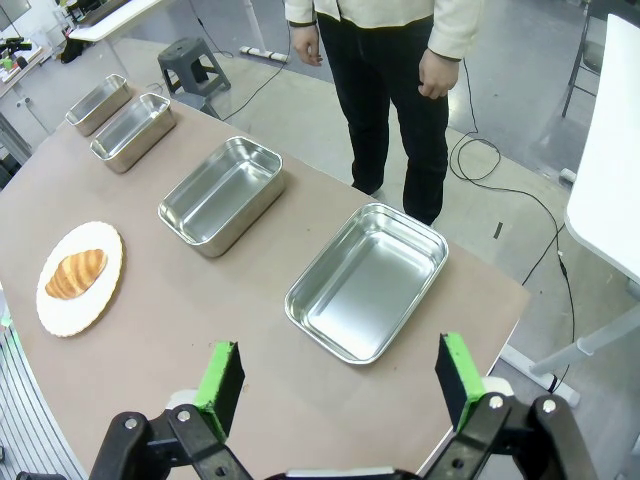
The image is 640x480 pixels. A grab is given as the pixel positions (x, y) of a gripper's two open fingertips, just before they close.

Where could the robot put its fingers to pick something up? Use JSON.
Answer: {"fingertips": [[306, 260], [354, 265]]}

